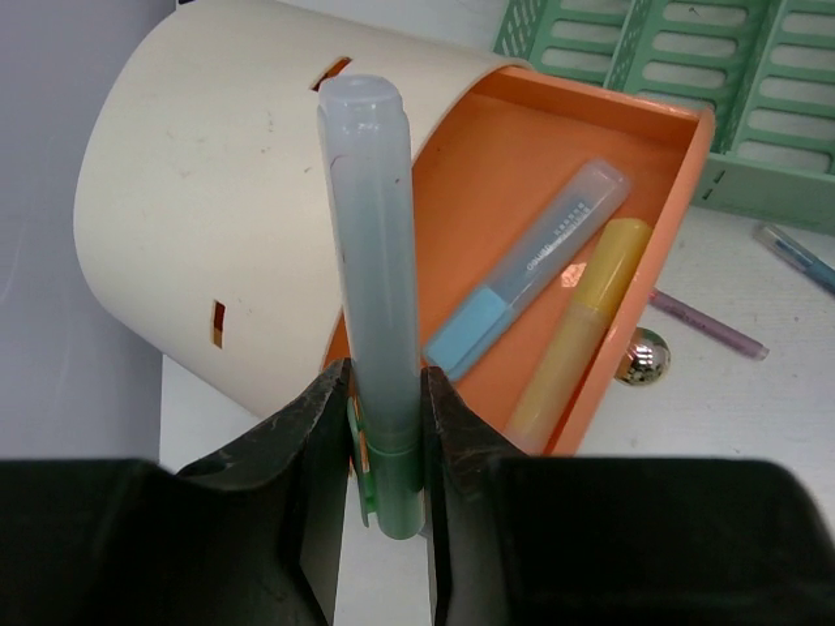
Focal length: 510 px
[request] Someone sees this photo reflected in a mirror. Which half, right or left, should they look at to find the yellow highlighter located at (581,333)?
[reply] left
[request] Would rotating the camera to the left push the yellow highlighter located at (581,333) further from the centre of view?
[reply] yes
